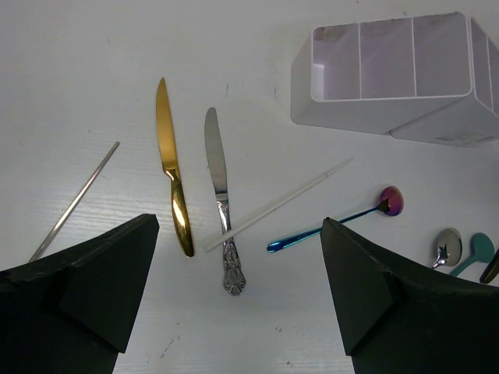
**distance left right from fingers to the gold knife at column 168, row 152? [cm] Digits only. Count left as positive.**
9.1

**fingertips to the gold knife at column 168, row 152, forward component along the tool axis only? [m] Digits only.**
0.181

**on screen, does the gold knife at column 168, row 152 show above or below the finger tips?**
above

